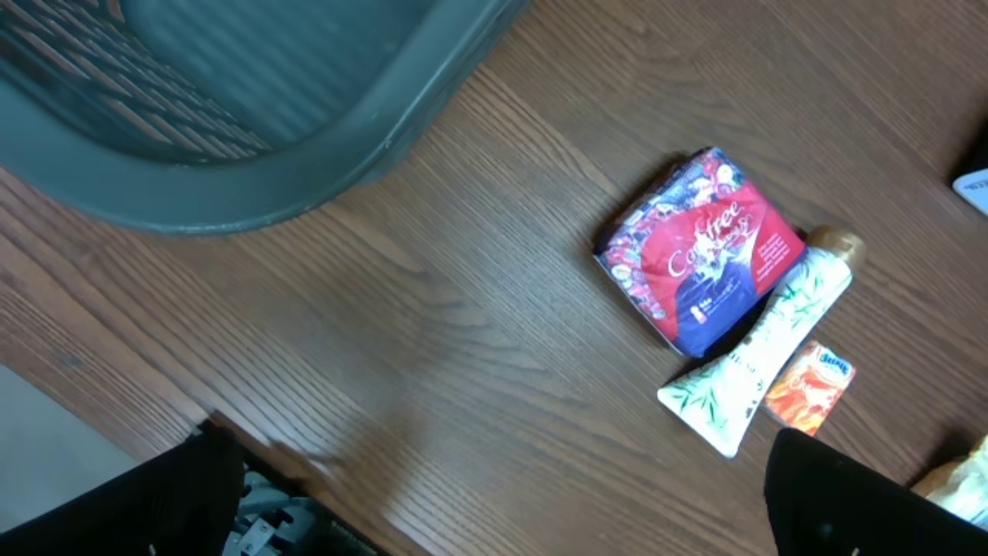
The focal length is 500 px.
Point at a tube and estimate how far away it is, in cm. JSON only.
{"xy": [715, 396], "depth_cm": 40.4}
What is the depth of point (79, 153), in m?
0.17
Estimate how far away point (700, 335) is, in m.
0.39
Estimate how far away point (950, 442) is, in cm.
48.3
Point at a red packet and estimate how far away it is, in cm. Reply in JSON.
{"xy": [811, 385], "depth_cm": 42.6}
